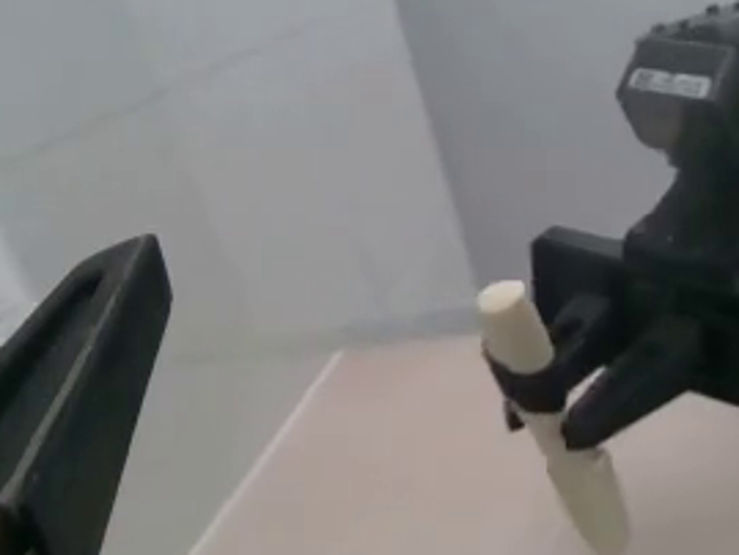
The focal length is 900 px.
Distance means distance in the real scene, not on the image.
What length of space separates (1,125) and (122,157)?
0.147 meters

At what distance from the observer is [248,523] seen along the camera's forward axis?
0.905 m

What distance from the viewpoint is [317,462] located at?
3.211ft

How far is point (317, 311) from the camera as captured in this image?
47.39 inches

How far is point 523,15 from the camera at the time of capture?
2.100 meters

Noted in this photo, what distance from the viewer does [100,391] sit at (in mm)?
106

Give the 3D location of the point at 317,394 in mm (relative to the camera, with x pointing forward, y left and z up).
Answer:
(1141, 65, -148)

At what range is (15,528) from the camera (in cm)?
8.6

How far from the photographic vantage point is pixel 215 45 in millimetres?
1037

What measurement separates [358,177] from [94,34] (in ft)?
1.903

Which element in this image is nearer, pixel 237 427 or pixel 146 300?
pixel 146 300

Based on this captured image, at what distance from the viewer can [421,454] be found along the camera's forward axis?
3.092 feet

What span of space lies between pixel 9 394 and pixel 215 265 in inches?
35.53

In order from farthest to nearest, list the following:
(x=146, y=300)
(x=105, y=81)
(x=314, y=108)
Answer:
(x=314, y=108) → (x=105, y=81) → (x=146, y=300)

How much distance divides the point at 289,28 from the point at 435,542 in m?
0.717

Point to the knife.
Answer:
(589, 498)

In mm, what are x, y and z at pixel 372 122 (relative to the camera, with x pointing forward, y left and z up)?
(1440, -5, 245)

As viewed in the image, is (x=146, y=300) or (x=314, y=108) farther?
(x=314, y=108)
